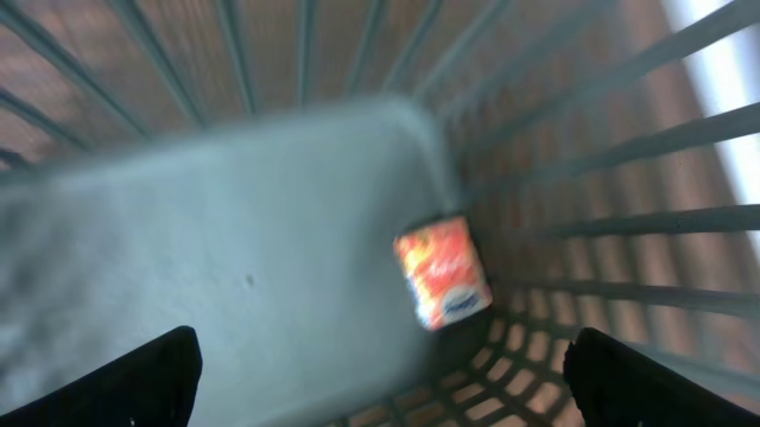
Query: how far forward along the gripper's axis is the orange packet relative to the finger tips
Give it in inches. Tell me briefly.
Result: 6.9 inches ahead.
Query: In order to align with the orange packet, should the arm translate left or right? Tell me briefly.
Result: Right.
